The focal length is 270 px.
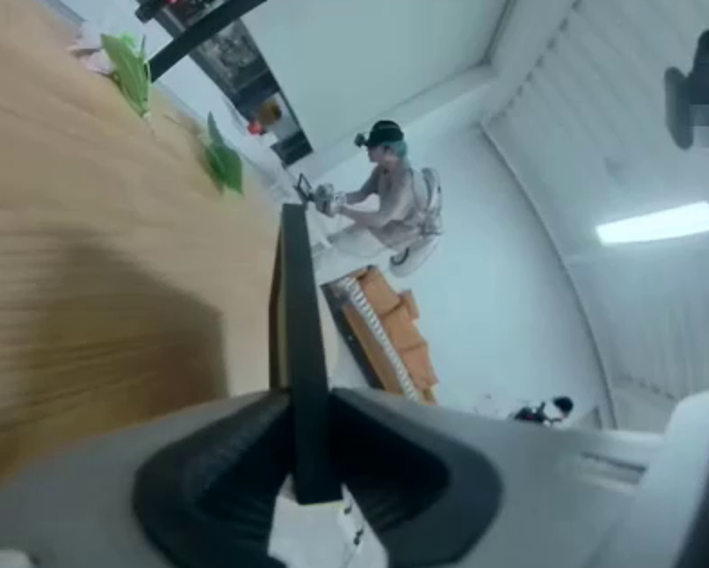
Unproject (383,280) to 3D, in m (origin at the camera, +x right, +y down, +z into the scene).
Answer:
(0.309, -0.037, 2.912)

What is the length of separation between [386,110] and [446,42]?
2.338ft

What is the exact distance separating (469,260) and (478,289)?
0.339 meters

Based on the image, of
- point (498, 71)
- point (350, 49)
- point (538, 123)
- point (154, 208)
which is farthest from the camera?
point (538, 123)

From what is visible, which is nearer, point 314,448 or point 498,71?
point 314,448

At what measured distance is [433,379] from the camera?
2.952 m

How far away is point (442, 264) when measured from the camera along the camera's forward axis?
3.039 m

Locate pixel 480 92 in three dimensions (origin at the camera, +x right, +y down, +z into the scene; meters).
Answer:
(1.241, -1.716, 2.110)

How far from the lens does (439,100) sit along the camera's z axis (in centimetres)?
200.8

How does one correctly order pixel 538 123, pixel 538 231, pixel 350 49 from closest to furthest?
pixel 350 49
pixel 538 123
pixel 538 231

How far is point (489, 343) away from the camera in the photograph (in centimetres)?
305.0

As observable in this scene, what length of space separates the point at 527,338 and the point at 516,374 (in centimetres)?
43.7

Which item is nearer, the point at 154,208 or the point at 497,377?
the point at 154,208

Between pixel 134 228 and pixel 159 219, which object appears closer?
pixel 134 228

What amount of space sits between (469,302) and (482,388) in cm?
103.7

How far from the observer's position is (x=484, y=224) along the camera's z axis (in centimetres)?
298.9

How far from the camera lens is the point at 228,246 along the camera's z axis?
27.8 centimetres

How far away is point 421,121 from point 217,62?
170.6 cm

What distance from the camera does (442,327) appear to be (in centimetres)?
307.2

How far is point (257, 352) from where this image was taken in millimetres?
236

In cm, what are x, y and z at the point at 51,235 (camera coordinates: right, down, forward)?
(-14.6, -2.0, 8.1)

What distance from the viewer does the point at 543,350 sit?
3.016 metres

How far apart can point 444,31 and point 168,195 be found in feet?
6.962
